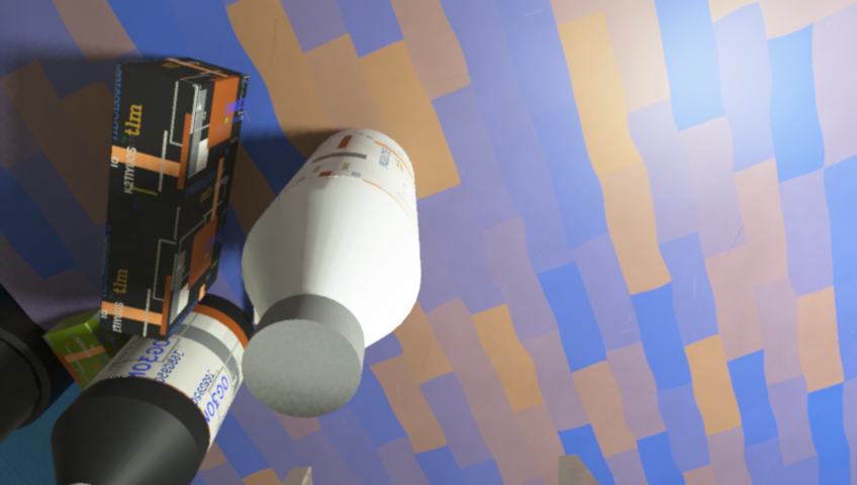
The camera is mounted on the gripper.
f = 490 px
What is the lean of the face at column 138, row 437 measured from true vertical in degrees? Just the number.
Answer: 36
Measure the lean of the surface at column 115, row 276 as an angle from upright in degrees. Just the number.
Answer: 90
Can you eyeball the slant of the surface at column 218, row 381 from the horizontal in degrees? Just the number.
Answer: 90
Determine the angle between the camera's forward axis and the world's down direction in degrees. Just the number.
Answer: 22
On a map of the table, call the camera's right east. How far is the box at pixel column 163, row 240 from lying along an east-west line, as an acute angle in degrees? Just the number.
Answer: 73
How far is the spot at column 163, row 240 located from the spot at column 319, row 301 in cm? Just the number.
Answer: 14
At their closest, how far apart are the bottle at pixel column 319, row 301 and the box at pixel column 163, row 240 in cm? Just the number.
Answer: 4
